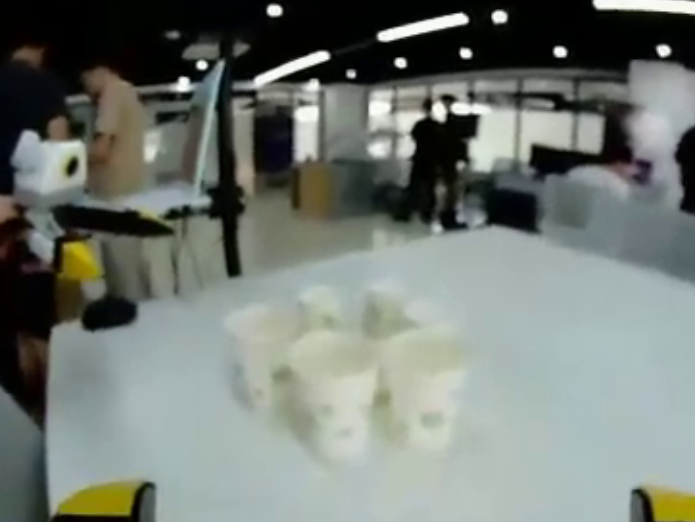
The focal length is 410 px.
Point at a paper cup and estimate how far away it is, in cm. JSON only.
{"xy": [333, 363], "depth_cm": 30.9}
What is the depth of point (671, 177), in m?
2.542
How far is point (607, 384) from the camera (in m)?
0.425
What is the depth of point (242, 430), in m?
0.344
